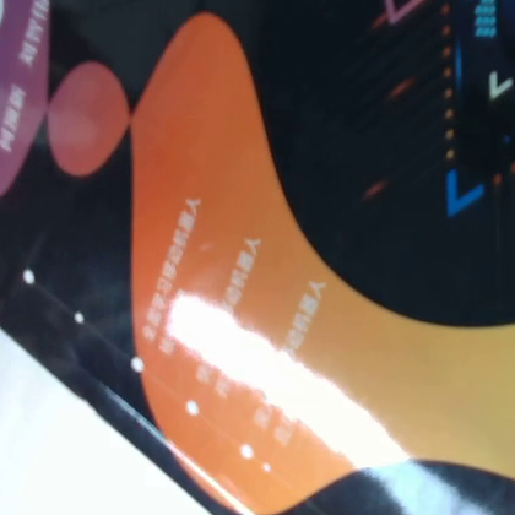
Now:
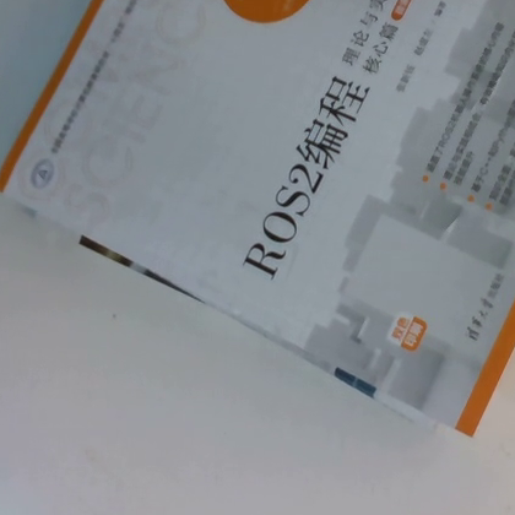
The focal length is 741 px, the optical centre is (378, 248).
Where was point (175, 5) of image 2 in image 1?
out of view
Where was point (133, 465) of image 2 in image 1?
out of view
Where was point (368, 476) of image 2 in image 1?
out of view
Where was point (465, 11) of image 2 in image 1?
out of view
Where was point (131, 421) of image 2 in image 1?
out of view
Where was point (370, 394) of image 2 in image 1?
out of view
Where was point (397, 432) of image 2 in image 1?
out of view
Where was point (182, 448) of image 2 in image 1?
out of view
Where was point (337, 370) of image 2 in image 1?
out of view
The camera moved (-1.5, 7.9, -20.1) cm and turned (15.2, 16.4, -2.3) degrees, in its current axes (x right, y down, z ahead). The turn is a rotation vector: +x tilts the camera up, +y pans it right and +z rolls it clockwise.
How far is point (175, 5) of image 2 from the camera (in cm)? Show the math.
Match in image 1: out of view, so can't triangulate
Depth by eye ≈ 38.5 cm
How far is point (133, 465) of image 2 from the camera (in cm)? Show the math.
Match in image 1: out of view, so can't triangulate
Depth by eye ≈ 38.6 cm
